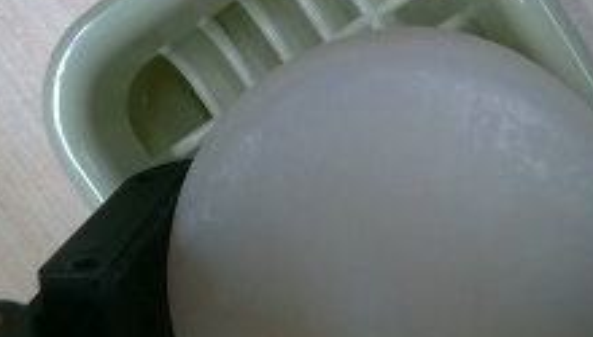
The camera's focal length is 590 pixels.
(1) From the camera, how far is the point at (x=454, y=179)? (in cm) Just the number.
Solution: 7.0
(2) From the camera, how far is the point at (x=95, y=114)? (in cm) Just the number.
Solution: 10.7
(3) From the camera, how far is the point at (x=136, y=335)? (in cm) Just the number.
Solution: 7.4
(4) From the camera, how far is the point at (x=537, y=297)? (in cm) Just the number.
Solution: 7.1
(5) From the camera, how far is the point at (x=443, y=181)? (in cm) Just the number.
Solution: 7.0
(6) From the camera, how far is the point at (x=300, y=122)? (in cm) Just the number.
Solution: 7.3
